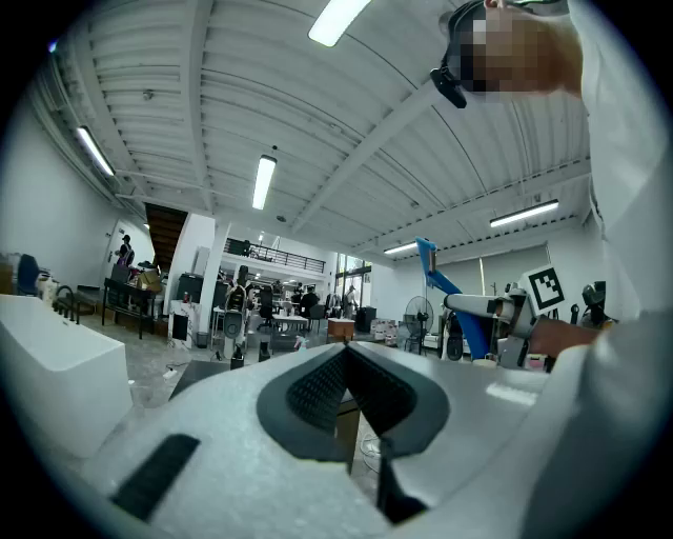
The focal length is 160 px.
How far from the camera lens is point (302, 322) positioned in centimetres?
327.2

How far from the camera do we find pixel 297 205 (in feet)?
9.55

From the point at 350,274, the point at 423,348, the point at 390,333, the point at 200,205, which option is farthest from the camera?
the point at 350,274

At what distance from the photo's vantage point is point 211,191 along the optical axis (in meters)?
2.05

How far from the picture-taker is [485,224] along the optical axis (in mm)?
2605

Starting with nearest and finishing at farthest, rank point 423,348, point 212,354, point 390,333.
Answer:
point 212,354
point 423,348
point 390,333

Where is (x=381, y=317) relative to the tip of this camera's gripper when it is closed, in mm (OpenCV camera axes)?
(1365, 1637, 5066)

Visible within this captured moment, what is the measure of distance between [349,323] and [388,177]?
3.35m

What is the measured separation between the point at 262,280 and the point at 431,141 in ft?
22.12

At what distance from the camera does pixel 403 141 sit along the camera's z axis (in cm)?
141.7

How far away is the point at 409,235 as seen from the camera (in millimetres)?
3455

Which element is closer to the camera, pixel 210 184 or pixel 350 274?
pixel 210 184

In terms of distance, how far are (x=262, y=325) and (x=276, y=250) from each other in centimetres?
274.9

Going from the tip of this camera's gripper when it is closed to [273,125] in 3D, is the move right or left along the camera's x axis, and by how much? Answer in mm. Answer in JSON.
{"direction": "left", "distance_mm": 747}

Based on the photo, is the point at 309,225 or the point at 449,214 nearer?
the point at 449,214

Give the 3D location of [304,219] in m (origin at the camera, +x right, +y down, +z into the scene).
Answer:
(-0.723, -0.962, 3.033)

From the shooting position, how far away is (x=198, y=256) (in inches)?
137.01

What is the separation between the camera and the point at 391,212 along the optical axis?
281.4 centimetres

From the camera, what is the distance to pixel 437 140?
129.2 centimetres

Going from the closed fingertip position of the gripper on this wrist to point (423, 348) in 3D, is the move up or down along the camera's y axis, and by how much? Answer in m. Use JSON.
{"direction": "down", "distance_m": 2.290}

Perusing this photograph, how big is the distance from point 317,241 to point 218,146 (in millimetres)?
3038

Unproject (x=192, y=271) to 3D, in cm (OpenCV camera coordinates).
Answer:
(-397.2, 8.8, 335.0)

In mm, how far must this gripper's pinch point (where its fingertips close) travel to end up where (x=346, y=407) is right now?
952

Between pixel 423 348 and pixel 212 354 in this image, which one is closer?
pixel 212 354

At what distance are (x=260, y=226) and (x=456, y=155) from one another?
3.88 m

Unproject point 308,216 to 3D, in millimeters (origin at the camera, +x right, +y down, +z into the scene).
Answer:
(-610, -978, 2891)

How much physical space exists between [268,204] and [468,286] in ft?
17.74
